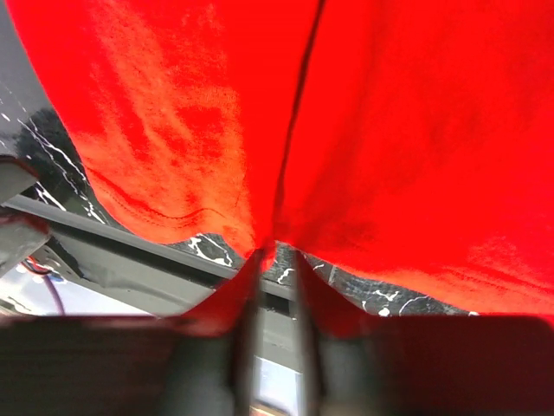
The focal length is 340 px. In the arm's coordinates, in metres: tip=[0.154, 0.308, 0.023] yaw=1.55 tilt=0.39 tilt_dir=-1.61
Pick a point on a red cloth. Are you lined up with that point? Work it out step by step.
Red cloth: pixel (420, 173)
Where the gripper would land: (279, 250)
Offset right in the image ~ 0.044 m
Offset up in the image ~ 0.055 m
Image right, in the arm's axes = (cos(yaw), sin(yaw)) = (cos(1.55), sin(1.55)) = (0.021, 1.000)
Image up, in the arm's axes = (-sin(yaw), cos(yaw)) = (-1.000, 0.021)
Move = offset right * image right + offset up * image up = 0.044 * (0.021, 1.000) + 0.055 * (-1.000, 0.021) = (-0.054, 0.045) m
Goal = tip + move = (0.154, 0.308) + (-0.054, 0.045) = (0.100, 0.353) m
Length of the move = sqrt((-0.054)**2 + 0.045**2) = 0.070 m
Lined up (within 0.02 m)? 0.070 >= 0.02, so no
